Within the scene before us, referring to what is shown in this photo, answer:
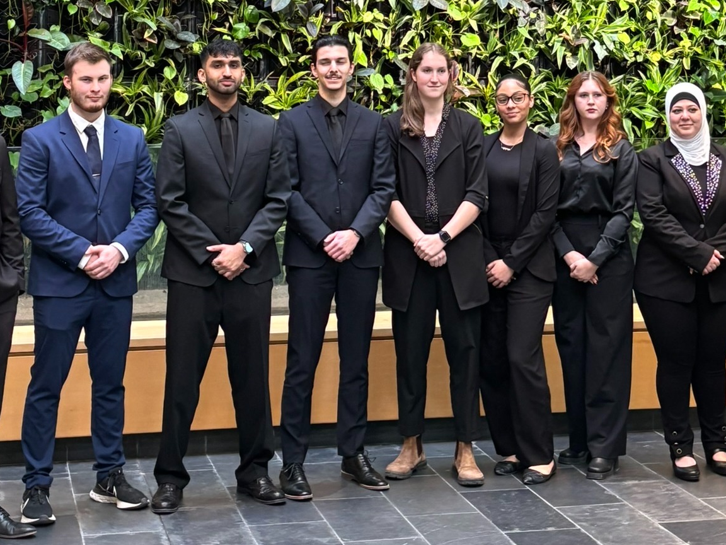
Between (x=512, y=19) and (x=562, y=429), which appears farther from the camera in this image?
(x=512, y=19)

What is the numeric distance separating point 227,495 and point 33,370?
2.99 ft

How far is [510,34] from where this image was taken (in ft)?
21.5

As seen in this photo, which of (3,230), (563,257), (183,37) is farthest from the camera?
(183,37)

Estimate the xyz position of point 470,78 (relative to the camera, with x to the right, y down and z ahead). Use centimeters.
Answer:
(60, -108, 647)

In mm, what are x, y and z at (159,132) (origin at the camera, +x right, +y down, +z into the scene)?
(-1105, -760, 6284)

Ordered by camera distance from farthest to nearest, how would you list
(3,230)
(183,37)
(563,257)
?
(183,37)
(563,257)
(3,230)

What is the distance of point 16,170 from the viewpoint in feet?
15.4

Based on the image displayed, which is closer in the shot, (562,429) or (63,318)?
(63,318)

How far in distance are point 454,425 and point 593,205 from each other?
1.21 m

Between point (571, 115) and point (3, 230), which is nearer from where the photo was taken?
point (3, 230)

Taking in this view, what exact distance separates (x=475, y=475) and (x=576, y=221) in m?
1.14

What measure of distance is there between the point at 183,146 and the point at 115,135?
0.26m

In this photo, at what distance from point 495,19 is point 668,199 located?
216cm

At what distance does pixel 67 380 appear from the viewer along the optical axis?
4961mm

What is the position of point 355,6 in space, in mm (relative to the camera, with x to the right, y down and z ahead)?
(-39, -1444, 6293)

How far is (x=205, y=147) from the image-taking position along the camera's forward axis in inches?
172

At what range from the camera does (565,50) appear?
6.56 metres

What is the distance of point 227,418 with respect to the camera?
5180 mm

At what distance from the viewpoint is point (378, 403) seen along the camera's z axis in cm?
531

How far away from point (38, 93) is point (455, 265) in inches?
103

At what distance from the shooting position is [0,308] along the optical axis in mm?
4058

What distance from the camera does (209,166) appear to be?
4355 mm
